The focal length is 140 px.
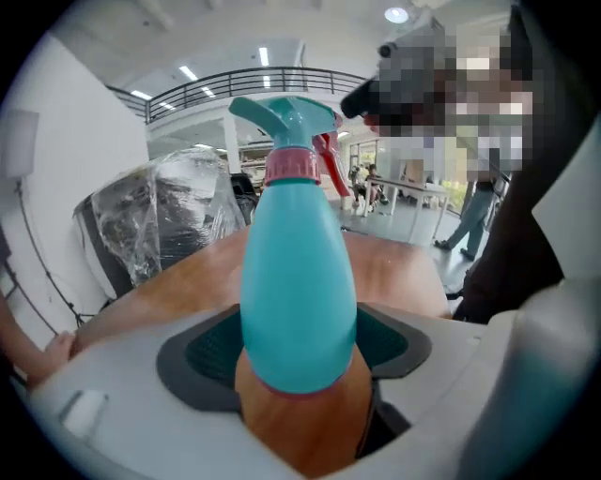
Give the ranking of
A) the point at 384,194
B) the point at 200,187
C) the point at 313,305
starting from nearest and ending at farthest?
the point at 313,305 < the point at 200,187 < the point at 384,194

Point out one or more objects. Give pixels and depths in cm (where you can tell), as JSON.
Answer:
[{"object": "pink collar", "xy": [293, 167], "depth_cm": 5.8}, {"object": "red trigger", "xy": [329, 160]}, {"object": "bottle", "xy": [299, 280], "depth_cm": 5.4}]

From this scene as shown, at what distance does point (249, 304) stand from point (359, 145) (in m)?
5.67

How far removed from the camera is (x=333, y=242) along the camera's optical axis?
62 millimetres

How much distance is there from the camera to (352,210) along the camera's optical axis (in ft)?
10.01

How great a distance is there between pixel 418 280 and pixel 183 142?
537.8 cm

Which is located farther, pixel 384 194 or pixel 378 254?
pixel 384 194

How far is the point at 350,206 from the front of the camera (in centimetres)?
312.3

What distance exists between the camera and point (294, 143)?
60 mm

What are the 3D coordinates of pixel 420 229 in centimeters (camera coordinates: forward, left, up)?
(207.2, -213.3, 11.3)

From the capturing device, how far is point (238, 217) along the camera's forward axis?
2.755ft

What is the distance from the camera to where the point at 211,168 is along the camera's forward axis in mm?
520

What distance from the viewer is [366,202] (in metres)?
2.45

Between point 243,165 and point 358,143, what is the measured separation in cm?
389.5

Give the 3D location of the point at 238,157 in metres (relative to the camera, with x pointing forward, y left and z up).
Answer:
(2.936, 1.440, 1.859)

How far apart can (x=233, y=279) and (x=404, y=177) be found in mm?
4712

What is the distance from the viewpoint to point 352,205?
3.13m

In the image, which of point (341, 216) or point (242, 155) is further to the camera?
point (242, 155)
